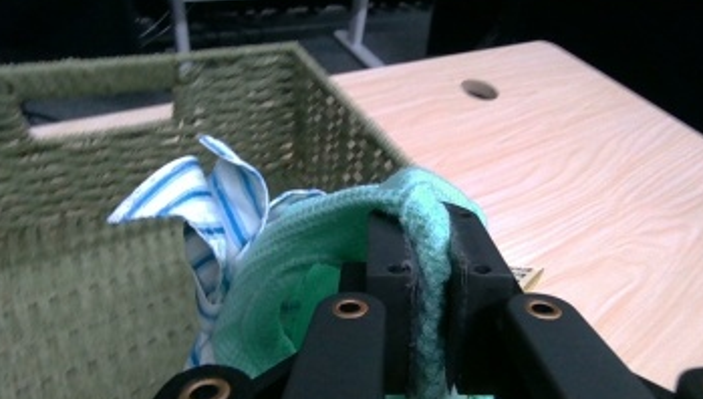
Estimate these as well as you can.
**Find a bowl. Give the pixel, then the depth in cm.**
The camera can't see the bowl from here.

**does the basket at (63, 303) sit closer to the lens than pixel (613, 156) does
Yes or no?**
yes

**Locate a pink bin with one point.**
I can't spot any pink bin.

